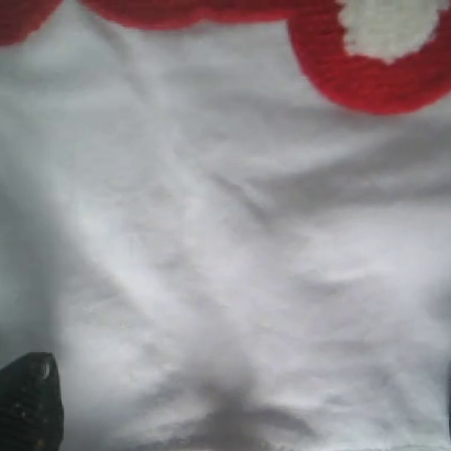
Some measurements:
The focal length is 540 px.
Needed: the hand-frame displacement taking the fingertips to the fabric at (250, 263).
left 0.001 m, up 0.026 m, forward 0.009 m
